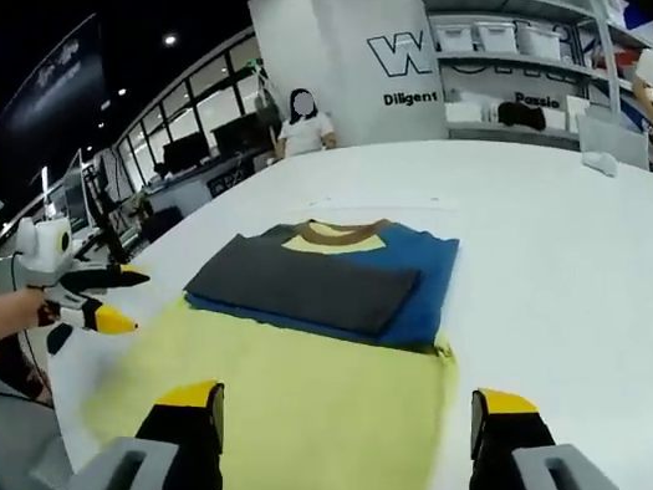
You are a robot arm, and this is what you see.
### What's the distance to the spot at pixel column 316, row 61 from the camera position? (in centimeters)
203.1

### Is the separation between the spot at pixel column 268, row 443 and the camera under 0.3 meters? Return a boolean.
True

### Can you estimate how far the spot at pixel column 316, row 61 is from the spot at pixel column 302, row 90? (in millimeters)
354

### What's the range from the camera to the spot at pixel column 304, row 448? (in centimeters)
12.9

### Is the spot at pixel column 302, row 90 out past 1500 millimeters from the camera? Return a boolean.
True

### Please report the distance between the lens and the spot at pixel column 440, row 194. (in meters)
0.414

